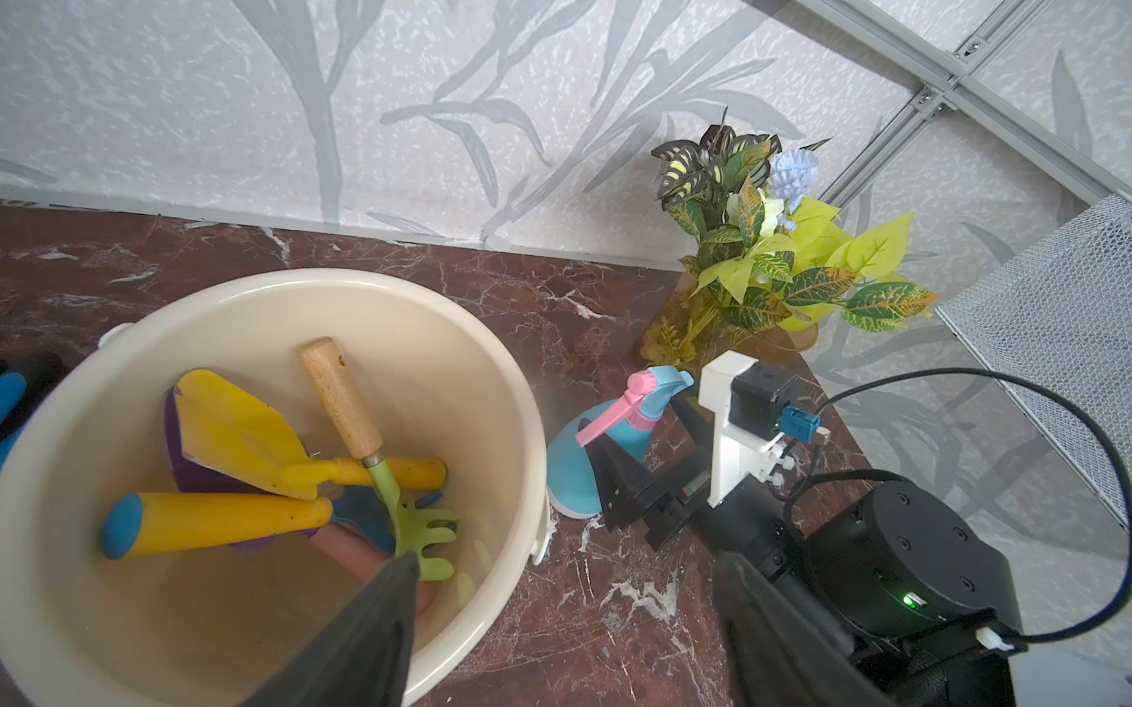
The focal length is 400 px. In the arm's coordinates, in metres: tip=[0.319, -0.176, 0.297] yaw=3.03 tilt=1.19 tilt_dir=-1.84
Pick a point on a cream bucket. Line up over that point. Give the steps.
Cream bucket: pixel (368, 280)
Spot straight below the gripper: (474, 631)
Gap right in the picture ≈ -0.092 m
Gap up in the picture ≈ 0.170 m
Picture right, in the arm's axes = (cos(yaw), sin(yaw)) = (cos(3.03), sin(3.03)) = (-0.994, 0.111)
Picture up, in the arm's axes = (-sin(yaw), cos(yaw)) = (-0.111, -0.994)
Move = gap right × picture right + gap up × picture up = -0.092 × (-0.994, 0.111) + 0.170 × (-0.111, -0.994) = (0.073, -0.179) m
New position = tip + move = (0.319, -0.176) + (0.073, -0.179) = (0.392, -0.355) m
Length of the move = √(0.073² + (-0.179)²) = 0.193 m
Lined up to begin with (within 0.02 m)? 0.193 ≥ 0.02, so no
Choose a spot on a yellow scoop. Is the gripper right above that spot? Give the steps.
Yellow scoop: pixel (238, 435)
Spot straight below the gripper: (474, 631)
Gap right in the picture ≈ -0.135 m
Gap up in the picture ≈ 0.086 m
Picture right, in the arm's axes = (cos(yaw), sin(yaw)) = (cos(3.03), sin(3.03)) = (-0.994, 0.111)
Picture up, in the arm's axes = (-sin(yaw), cos(yaw)) = (-0.111, -0.994)
Move = gap right × picture right + gap up × picture up = -0.135 × (-0.994, 0.111) + 0.086 × (-0.111, -0.994) = (0.125, -0.100) m
New position = tip + move = (0.319, -0.176) + (0.125, -0.100) = (0.444, -0.276) m
Length of the move = √(0.125² + (-0.100)²) = 0.160 m
Lined up (within 0.02 m)? 0.160 ≥ 0.02, so no
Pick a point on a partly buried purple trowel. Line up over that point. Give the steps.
Partly buried purple trowel: pixel (174, 465)
Spot straight below the gripper: (474, 631)
Gap right in the picture ≈ -0.151 m
Gap up in the picture ≈ 0.063 m
Picture right, in the arm's axes = (cos(yaw), sin(yaw)) = (cos(3.03), sin(3.03)) = (-0.994, 0.111)
Picture up, in the arm's axes = (-sin(yaw), cos(yaw)) = (-0.111, -0.994)
Move = gap right × picture right + gap up × picture up = -0.151 × (-0.994, 0.111) + 0.063 × (-0.111, -0.994) = (0.143, -0.079) m
New position = tip + move = (0.319, -0.176) + (0.143, -0.079) = (0.462, -0.255) m
Length of the move = √(0.143² + (-0.079)²) = 0.163 m
Lined up to begin with (within 0.02 m)? 0.163 ≥ 0.02, so no
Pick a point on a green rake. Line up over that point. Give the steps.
Green rake: pixel (423, 532)
Spot straight below the gripper: (474, 631)
Gap right in the picture ≈ -0.023 m
Gap up in the picture ≈ 0.076 m
Picture right, in the arm's axes = (cos(yaw), sin(yaw)) = (cos(3.03), sin(3.03)) = (-0.994, 0.111)
Picture up, in the arm's axes = (-sin(yaw), cos(yaw)) = (-0.111, -0.994)
Move = gap right × picture right + gap up × picture up = -0.023 × (-0.994, 0.111) + 0.076 × (-0.111, -0.994) = (0.014, -0.078) m
New position = tip + move = (0.319, -0.176) + (0.014, -0.078) = (0.333, -0.254) m
Length of the move = √(0.014² + (-0.078)²) = 0.079 m
Lined up to begin with (within 0.02 m)? 0.079 ≥ 0.02, so no
